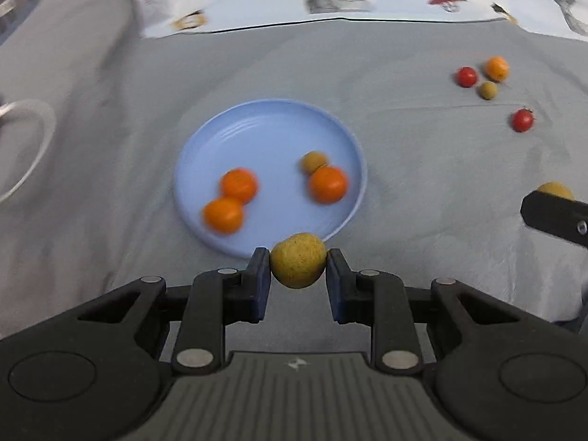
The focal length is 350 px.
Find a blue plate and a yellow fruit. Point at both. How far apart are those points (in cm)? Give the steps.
Blue plate: at (264, 120), depth ≈ 41.2 cm
Yellow fruit: at (298, 261), depth ≈ 13.5 cm
Difference in the image plane ≈ 10.5 cm
Depth difference = 41.2 - 13.5 = 27.7 cm
Straight-line distance = sqrt(difference in the image plane^2 + depth difference^2) = sqrt(10.5^2 + 27.7^2) = 29.6 cm
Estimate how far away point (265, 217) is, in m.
0.348
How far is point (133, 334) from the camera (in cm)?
6.5
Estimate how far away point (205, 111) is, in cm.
42.6
